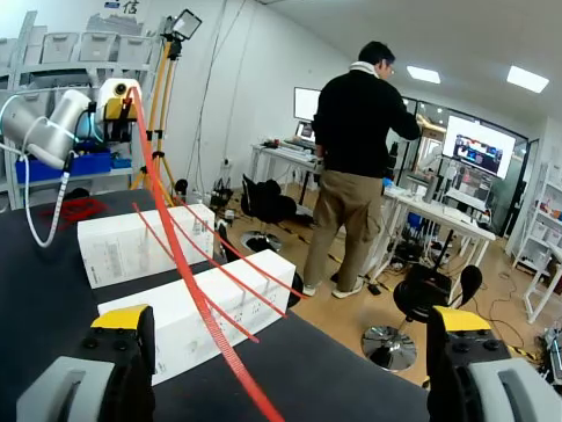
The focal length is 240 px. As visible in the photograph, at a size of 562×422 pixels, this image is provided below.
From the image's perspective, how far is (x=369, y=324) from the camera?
1415 millimetres

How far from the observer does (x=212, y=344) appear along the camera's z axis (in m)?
0.282

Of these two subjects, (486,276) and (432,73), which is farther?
(432,73)

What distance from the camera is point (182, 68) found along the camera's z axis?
2.108 metres

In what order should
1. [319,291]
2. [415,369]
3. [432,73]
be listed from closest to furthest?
1. [415,369]
2. [319,291]
3. [432,73]

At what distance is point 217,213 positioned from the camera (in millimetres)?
2525

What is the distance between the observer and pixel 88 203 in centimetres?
59.7

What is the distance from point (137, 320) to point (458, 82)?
4.916m

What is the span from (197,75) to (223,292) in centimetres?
266.5

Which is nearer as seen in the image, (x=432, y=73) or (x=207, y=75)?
(x=207, y=75)

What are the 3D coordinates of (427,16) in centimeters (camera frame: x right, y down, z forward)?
(154.4, -208.3, 163.1)

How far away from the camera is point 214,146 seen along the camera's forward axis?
2.824 meters

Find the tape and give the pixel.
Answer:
(203, 306)

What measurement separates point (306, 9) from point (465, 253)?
3.974 meters

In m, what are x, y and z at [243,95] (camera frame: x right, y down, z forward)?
(-0.480, -1.452, 2.825)

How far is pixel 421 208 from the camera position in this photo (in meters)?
1.447

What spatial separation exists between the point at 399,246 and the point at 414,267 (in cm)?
45.8

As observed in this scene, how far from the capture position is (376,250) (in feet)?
6.152
